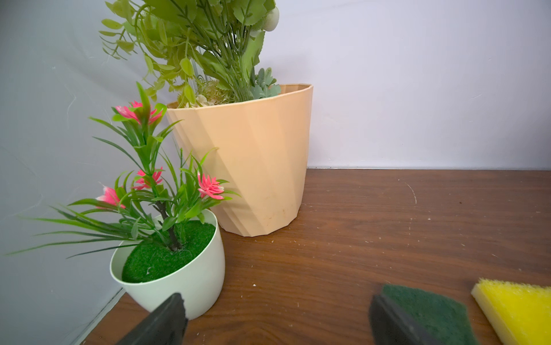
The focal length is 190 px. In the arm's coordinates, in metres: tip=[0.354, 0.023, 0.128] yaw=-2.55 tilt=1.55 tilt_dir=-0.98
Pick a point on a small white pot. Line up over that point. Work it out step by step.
Small white pot: pixel (178, 280)
Spot straight below the gripper: below the picture
Gap right in the picture ≈ -0.086 m
Gap up in the picture ≈ 0.051 m
Picture right, in the arm's axes = (cos(yaw), sin(yaw)) = (cos(-2.55), sin(-2.55)) = (-0.830, -0.558)
Picture up, in the arm's axes = (-sin(yaw), cos(yaw)) = (0.558, -0.830)
Move = gap right * picture right + gap up * picture up = -0.086 * (-0.830, -0.558) + 0.051 * (0.558, -0.830) = (0.100, 0.006) m
Goal = tip + move = (0.354, 0.023) + (0.100, 0.006) = (0.454, 0.029) m
Distance to move = sqrt(0.100^2 + 0.006^2) = 0.100 m
Lined up to begin with (within 0.02 m)? 0.100 >= 0.02, so no
